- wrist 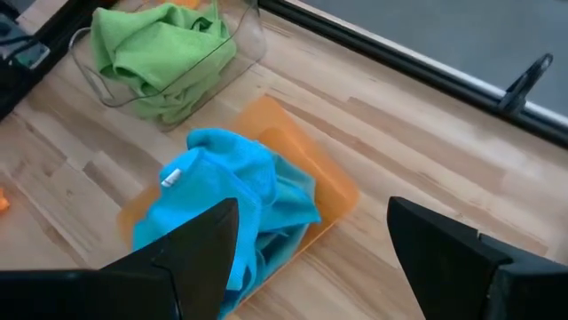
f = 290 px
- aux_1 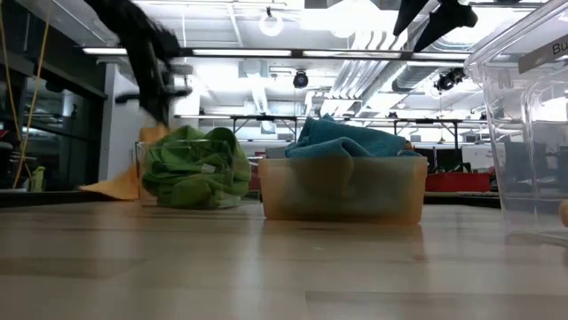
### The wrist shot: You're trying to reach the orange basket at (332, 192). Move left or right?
right

